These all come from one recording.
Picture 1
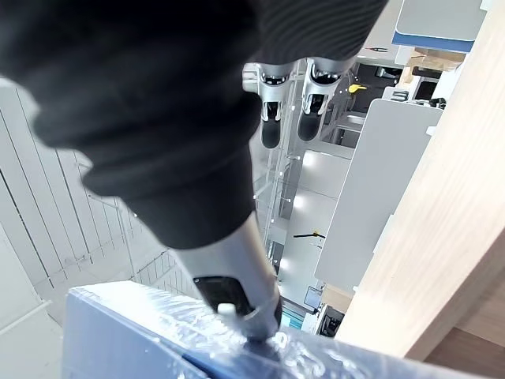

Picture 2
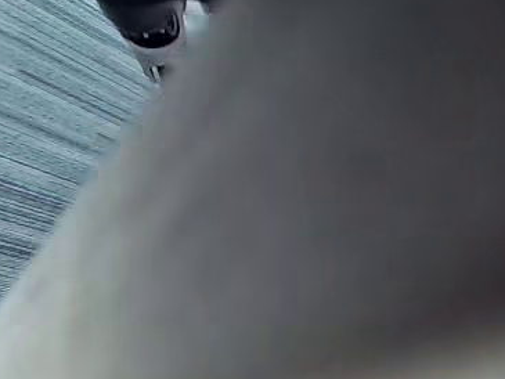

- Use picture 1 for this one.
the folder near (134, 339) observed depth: 11.2 centimeters
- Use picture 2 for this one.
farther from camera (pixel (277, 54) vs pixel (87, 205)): pixel (87, 205)
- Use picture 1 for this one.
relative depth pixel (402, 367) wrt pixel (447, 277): -12.6 centimeters
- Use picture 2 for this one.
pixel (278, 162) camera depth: 7.1 centimeters
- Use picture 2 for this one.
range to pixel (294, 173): 6.8 centimeters
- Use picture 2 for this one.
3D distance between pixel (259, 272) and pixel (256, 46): 4.0 centimeters
